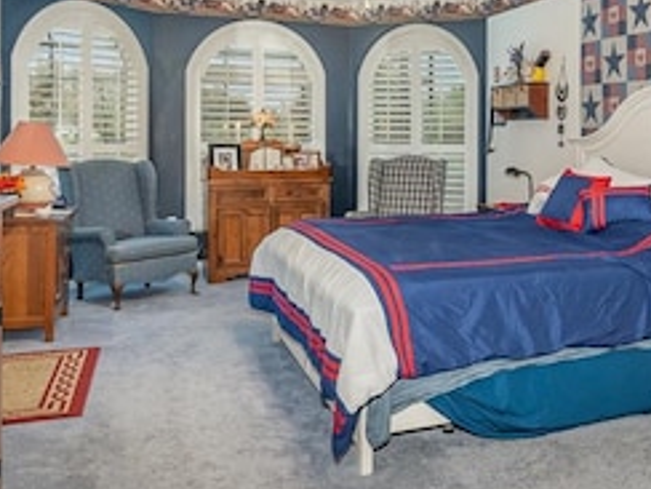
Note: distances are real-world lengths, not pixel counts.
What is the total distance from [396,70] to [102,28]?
251 cm

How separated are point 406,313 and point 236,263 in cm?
423

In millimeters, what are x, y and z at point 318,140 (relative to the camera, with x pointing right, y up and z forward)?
(-25, 995, 8010)

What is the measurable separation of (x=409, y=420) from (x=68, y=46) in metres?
4.96

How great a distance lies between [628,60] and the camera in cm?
503

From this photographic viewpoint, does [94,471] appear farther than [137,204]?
No

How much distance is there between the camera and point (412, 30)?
25.2 feet

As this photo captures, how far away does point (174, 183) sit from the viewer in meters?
7.80

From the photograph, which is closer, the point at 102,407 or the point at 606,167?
the point at 102,407

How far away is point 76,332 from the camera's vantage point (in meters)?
5.57

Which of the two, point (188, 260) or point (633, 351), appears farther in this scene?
point (188, 260)

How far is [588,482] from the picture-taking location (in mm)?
2941

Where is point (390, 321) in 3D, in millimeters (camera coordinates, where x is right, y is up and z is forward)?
(257, -284, 3140)

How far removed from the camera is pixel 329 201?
7.54 metres

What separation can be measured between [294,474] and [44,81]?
15.7ft

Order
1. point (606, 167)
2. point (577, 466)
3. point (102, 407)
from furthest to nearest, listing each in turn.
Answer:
point (606, 167)
point (102, 407)
point (577, 466)

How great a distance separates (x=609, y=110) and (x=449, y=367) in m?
2.85

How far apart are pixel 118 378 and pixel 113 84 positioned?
354 centimetres

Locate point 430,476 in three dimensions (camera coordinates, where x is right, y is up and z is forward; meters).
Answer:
(0.40, -0.85, 3.10)

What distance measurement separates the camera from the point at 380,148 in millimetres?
7901

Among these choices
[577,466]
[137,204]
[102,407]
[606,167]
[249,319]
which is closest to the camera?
[577,466]

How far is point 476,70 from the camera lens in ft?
24.3

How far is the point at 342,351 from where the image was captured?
317cm
